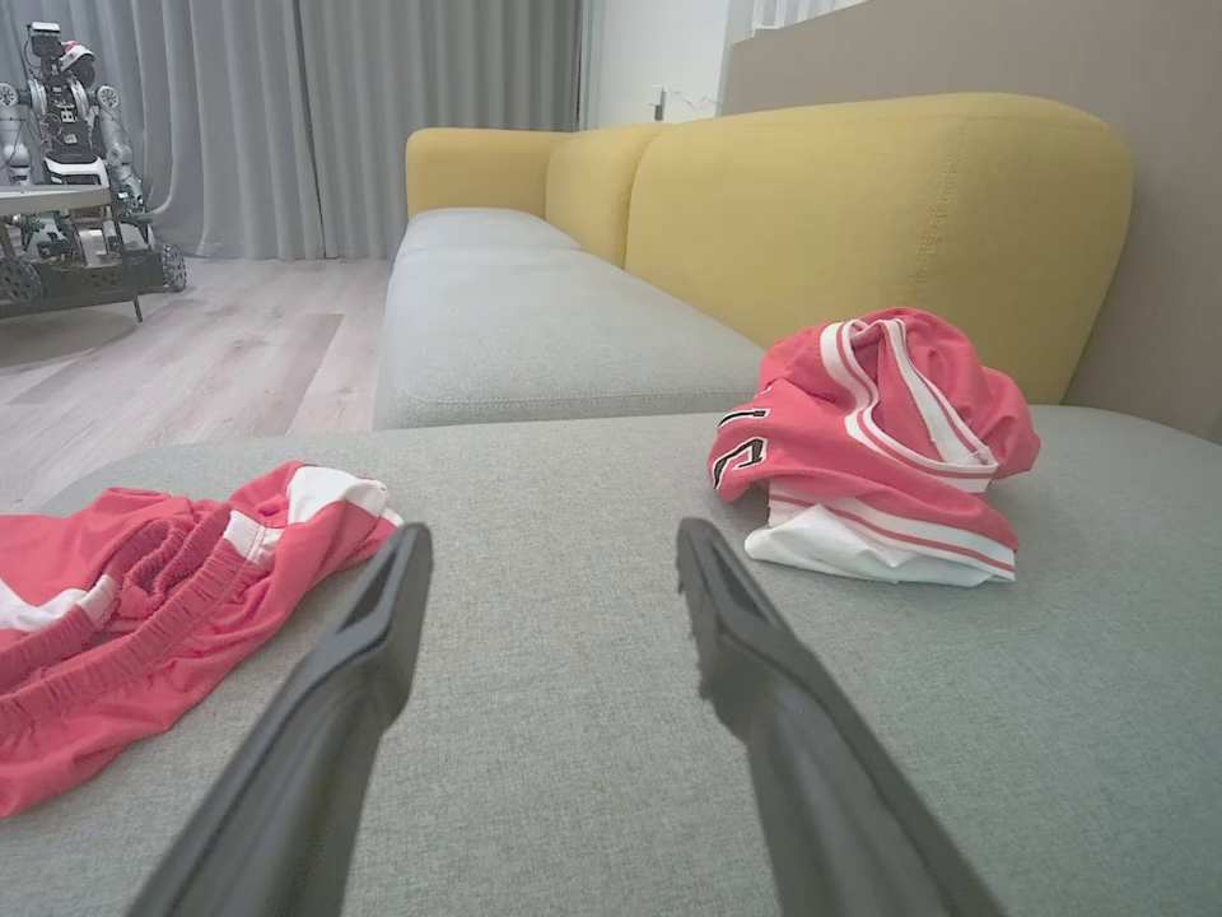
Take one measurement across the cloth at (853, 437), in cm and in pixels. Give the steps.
Actual span ≈ 17.5 cm
Opposite edges: (726, 414), (1024, 470)
Span in the image = √((1024 - 726)² + (470 - 414)²) = 303 px
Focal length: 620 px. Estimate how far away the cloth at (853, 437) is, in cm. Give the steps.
Depth = focal length · actual span / span in the image = 620 · 17.5 / 303 = 35.8 cm
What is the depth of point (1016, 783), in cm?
24.7
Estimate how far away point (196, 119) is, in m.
3.193
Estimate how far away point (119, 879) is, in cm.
20.4
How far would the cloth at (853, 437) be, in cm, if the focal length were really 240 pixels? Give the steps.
Depth = focal length · actual span / span in the image = 240 · 17.5 / 303 = 13.9 cm
